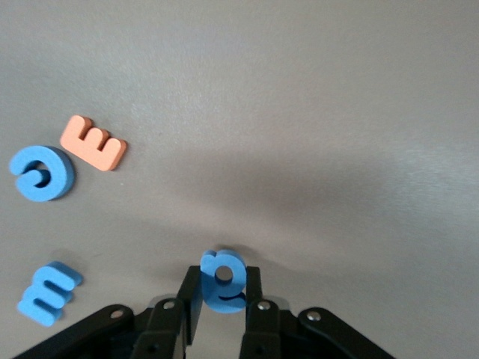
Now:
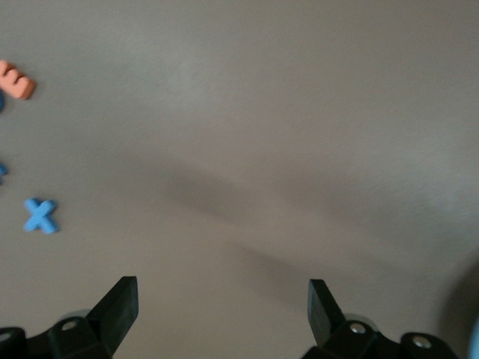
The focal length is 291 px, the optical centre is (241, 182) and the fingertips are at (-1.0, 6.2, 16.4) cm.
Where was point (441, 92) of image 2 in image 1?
out of view
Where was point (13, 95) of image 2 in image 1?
[98, 165]
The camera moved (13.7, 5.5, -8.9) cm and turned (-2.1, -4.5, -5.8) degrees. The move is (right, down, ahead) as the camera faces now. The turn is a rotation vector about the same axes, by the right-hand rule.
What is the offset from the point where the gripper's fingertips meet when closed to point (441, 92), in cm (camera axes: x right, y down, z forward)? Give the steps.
In image 1: out of view, so can't triangulate
Depth: about 22.3 cm
Right of the camera: about 15.5 cm
Down from the camera: about -7.0 cm
From the fingertips = (right, down, depth) - fingertips = (15.5, -7.0, 22.3) - (-1.0, 6.2, 16.4) = (16.5, -13.2, 5.9) cm
Is that point where the fingertips would close? no
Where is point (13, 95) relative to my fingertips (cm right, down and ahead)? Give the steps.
In image 1: (98, 165)
Lens distortion: small
With the camera's turn undone = (98, 165) rotated by (2.1, 4.5, 5.8) degrees = (128, 142)
Shift in x = 128 - 13 = 115 px
Pixels from centre = 128 - 241 = -113 px
Depth = (focal length * move right - pixels from centre * move ahead) / shift = (291 * 13.7 - (-113) * (-8.9)) / 115 = (3986.7 - 1005.7) / 115 = 2981 / 115 = 25.9 cm
Right of the camera: about -20.6 cm
Down from the camera: about -7.9 cm
From the fingertips = (right, down, depth) - fingertips = (-20.6, -7.9, 25.9) - (-1.0, 6.2, 16.4) = (-19.6, -14.1, 9.5) cm
Is that point where the fingertips would close? no
